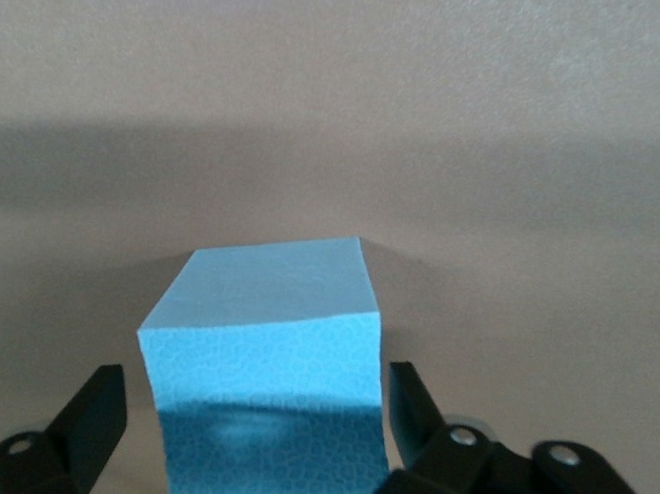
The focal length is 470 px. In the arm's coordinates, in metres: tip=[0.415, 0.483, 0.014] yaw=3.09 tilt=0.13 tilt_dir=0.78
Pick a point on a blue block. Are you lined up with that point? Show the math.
Blue block: at (262, 311)
Spot straight below the gripper: (258, 375)
Error right in the image ≈ 0.007 m
Error up in the image ≈ 0.041 m
Image right, in the arm's axes = (cos(yaw), sin(yaw)) = (cos(3.09), sin(3.09)) = (-0.999, 0.052)
Image up, in the arm's axes = (-sin(yaw), cos(yaw)) = (-0.052, -0.999)
Move = error right × image right + error up × image up = 0.007 × (-0.999, 0.052) + 0.041 × (-0.052, -0.999) = (-0.009, -0.041) m
Goal = tip + move = (0.415, 0.483) + (-0.009, -0.041) = (0.406, 0.442) m
Distance to move = √((-0.009)² + (-0.041)²) = 0.042 m
Lined up (within 0.02 m)? 0.042 ≥ 0.02, so no
